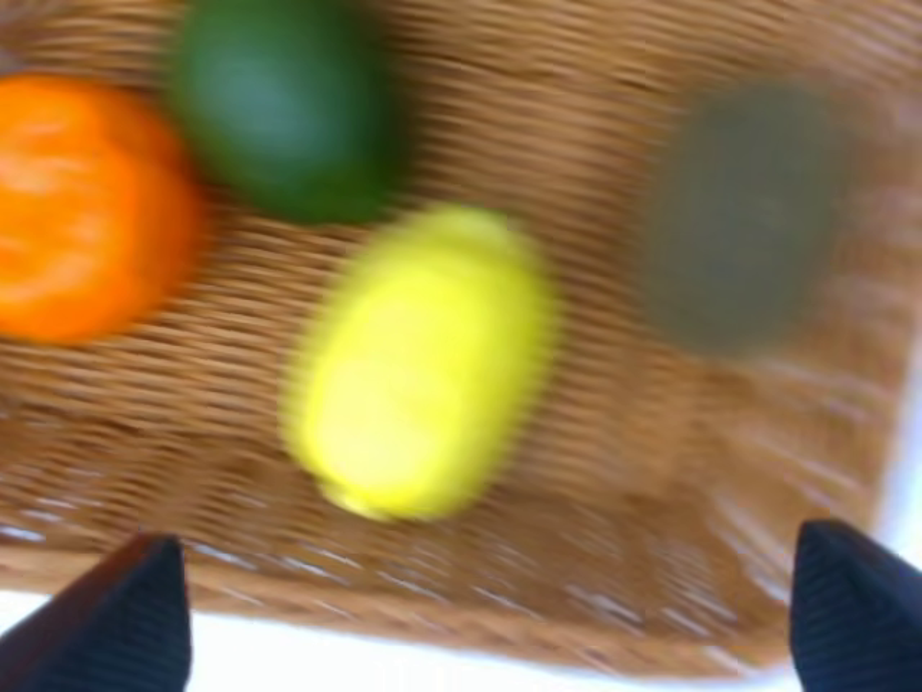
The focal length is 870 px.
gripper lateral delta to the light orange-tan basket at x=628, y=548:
Right 46 millimeters.
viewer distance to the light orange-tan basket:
257 millimeters.
